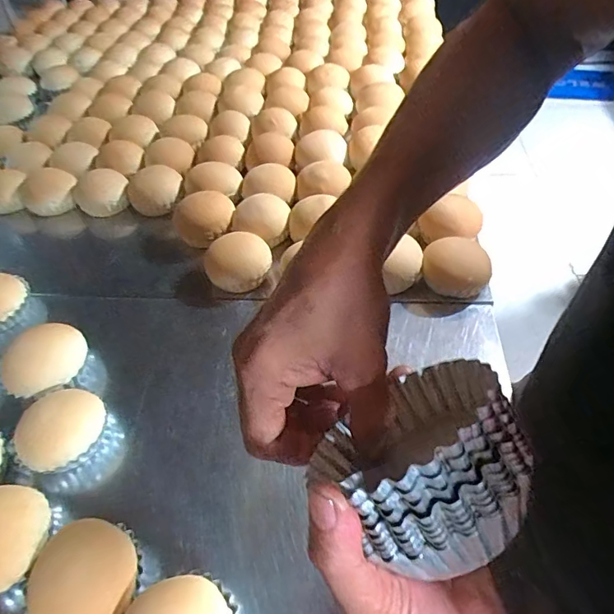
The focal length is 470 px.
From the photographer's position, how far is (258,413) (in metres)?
0.239

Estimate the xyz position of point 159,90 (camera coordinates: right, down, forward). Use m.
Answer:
(-0.298, -0.436, 0.954)

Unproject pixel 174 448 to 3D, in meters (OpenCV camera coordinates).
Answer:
(-0.148, 0.157, 0.525)

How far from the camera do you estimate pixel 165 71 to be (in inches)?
39.65

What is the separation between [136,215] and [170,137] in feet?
0.584

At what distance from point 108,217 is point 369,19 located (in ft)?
2.629

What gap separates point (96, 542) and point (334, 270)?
1.181 feet

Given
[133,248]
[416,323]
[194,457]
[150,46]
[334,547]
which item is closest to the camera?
[334,547]

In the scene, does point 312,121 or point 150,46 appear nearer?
point 312,121

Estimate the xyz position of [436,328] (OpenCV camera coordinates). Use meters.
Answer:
(0.172, 0.029, 0.629)

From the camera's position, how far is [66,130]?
2.862 ft

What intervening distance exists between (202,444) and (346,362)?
0.342m

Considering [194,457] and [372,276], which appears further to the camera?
[194,457]

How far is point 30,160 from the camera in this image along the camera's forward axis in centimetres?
86.3

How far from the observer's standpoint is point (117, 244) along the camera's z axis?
808 mm

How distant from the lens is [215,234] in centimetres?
68.7

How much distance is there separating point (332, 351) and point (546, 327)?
147.9 centimetres

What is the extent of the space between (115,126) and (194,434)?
0.606 meters

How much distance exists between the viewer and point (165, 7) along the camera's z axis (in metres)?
1.205

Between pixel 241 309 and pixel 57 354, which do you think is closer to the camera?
pixel 57 354

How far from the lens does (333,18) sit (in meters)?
1.172

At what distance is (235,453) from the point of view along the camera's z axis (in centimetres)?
51.2

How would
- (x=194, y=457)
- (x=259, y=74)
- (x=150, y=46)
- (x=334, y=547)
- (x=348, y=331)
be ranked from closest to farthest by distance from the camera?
(x=334, y=547), (x=348, y=331), (x=194, y=457), (x=259, y=74), (x=150, y=46)
